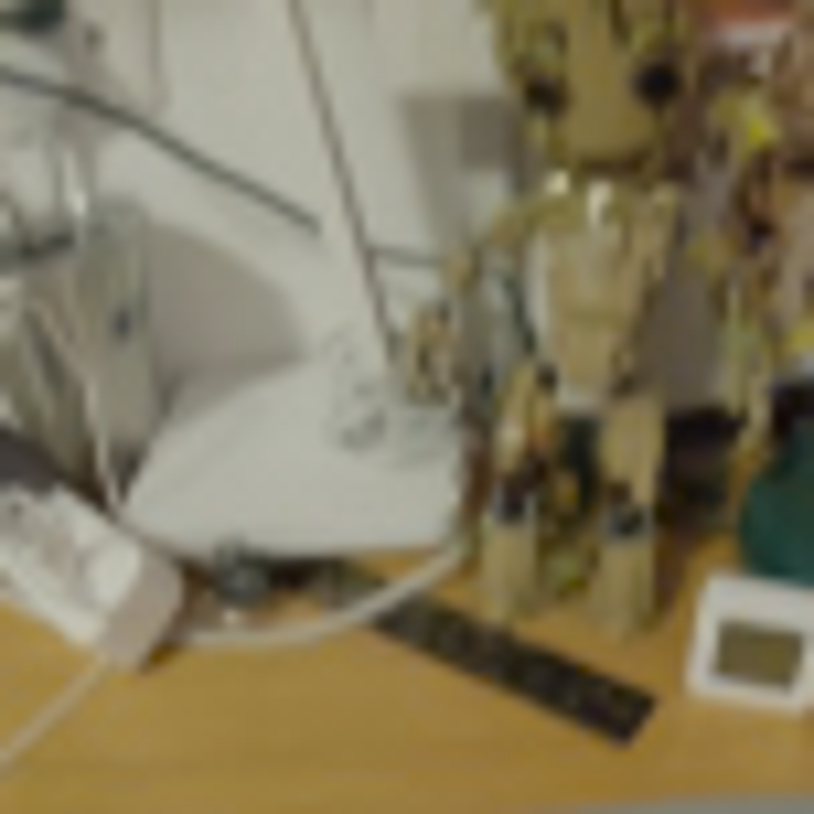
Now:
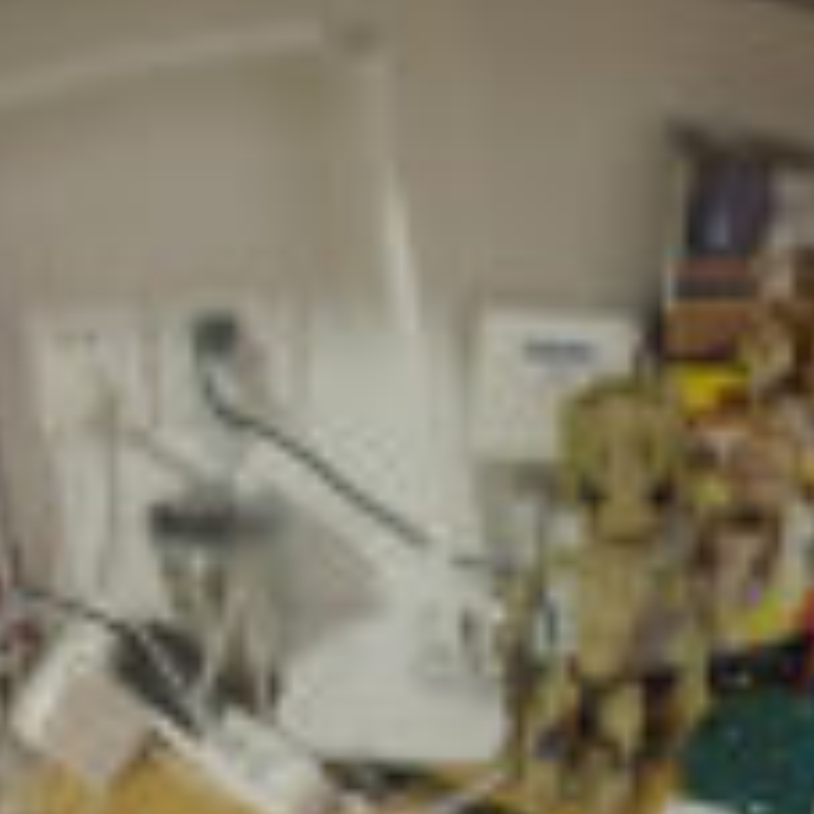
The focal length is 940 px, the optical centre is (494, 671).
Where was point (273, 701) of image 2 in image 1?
[125, 482]
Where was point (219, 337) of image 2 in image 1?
[38, 18]
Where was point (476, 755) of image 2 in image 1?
[415, 535]
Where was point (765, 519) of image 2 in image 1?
out of view
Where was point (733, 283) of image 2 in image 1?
out of view
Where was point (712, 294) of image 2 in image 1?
out of view
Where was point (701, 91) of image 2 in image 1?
out of view
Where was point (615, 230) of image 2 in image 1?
out of view
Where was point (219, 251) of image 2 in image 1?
out of view
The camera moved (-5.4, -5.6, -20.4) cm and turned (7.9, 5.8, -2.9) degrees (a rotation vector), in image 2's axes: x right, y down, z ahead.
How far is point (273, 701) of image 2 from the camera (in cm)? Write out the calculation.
In image 1: (125, 482)
Lens distortion: too large to triangulate
Estimated depth ~ 57.7 cm
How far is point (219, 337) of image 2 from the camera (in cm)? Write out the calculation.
In image 1: (38, 18)
Lens distortion: too large to triangulate
Estimated depth ~ 51.5 cm
